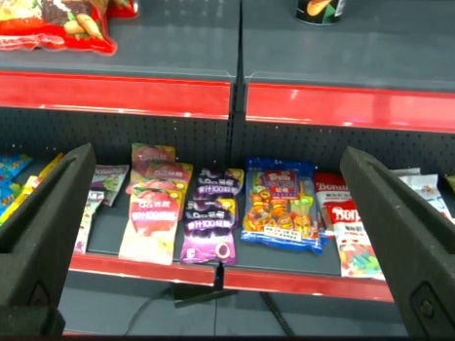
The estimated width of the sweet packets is 11.3cm.
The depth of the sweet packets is 68.5cm.
